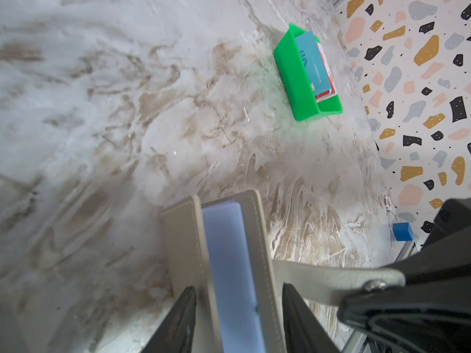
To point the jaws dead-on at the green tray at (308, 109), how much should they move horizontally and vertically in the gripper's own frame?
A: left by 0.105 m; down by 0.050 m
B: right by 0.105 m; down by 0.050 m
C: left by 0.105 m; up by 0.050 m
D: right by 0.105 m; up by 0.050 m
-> D
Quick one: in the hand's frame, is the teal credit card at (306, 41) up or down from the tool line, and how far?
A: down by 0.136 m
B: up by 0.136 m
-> B
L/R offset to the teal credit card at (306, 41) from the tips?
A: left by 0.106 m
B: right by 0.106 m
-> B
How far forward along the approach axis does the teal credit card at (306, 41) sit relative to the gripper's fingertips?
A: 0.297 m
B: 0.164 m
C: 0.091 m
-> A
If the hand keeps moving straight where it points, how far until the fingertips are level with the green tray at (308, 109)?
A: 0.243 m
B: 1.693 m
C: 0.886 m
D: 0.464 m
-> A
